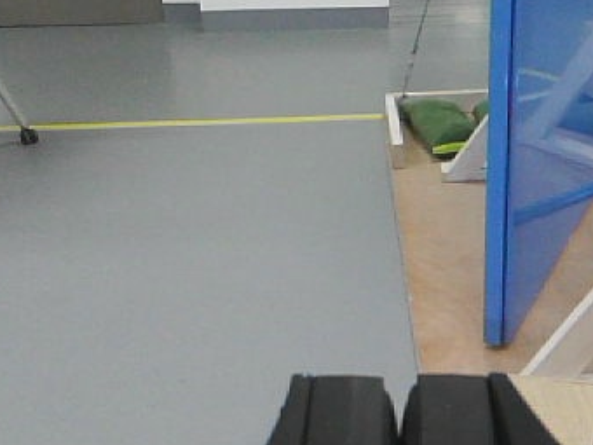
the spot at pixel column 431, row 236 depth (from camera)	2.30 m
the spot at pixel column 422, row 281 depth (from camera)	2.08 m
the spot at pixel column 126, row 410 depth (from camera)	1.74 m
